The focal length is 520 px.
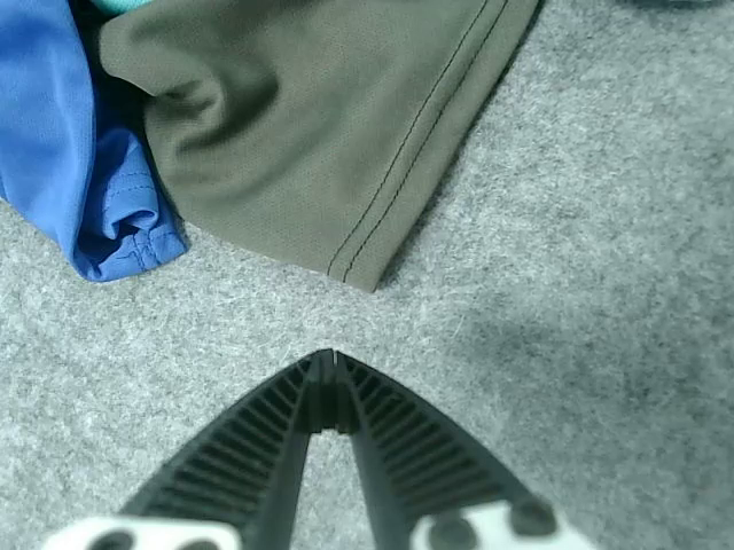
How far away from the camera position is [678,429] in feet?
0.561

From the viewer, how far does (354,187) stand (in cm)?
19.5

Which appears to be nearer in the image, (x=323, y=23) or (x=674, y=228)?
(x=674, y=228)

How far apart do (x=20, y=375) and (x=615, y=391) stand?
0.245 metres

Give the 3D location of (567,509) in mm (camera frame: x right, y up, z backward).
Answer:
(67, -78, -173)

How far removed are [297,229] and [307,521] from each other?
0.360 feet

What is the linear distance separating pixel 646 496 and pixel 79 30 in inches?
10.09

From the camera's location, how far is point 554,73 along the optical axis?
0.641 feet

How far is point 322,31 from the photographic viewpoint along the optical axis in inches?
8.05

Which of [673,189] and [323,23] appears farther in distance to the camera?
[323,23]

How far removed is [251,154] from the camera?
0.701 ft

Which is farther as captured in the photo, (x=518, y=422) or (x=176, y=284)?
(x=176, y=284)

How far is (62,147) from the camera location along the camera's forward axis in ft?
0.680

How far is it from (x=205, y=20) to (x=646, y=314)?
192 millimetres

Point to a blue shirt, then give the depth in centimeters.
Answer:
(69, 138), 20.4 centimeters

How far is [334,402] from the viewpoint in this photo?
4.75 inches

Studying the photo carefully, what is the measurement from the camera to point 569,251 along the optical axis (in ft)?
0.611

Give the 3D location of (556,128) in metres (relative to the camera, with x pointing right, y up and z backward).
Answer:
(0.071, 0.055, -0.193)
